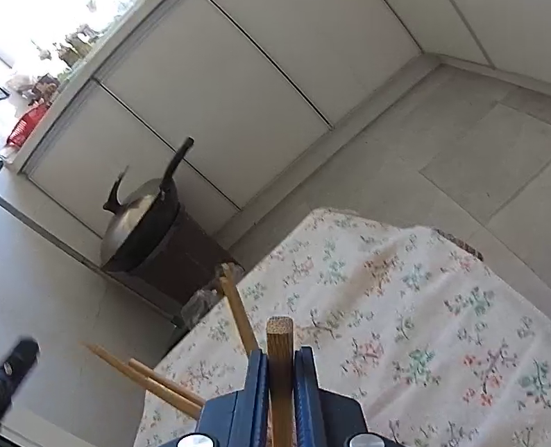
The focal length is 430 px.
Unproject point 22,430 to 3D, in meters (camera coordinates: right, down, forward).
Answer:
(-0.412, 0.324, 0.541)

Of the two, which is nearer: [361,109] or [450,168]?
[450,168]

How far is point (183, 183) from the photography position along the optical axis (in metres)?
1.357

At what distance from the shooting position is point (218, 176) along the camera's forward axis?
4.492 ft

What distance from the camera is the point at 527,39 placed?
2.307 feet

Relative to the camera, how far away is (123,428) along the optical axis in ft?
2.846

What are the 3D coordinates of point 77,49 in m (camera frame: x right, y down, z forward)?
(-0.854, -0.769, 1.607)

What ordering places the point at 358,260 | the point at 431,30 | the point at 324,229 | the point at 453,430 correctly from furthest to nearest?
the point at 431,30 > the point at 324,229 > the point at 358,260 > the point at 453,430

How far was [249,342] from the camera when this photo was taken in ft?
1.068

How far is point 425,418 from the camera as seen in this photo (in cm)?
33.3

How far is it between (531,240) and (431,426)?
0.498 meters

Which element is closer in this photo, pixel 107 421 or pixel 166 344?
pixel 107 421

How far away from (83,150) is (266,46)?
2.119 ft

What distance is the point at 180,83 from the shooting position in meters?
1.213

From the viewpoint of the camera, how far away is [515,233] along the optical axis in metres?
0.706

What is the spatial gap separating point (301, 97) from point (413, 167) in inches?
17.12

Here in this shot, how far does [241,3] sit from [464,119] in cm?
70.8

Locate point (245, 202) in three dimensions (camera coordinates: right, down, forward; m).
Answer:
(-0.101, -0.072, 1.431)

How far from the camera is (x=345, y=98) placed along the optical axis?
1.327 meters

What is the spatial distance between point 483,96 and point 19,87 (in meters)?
1.781

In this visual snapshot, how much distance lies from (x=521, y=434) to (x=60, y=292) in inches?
43.06

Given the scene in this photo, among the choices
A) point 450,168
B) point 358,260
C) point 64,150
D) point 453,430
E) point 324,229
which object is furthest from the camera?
point 64,150
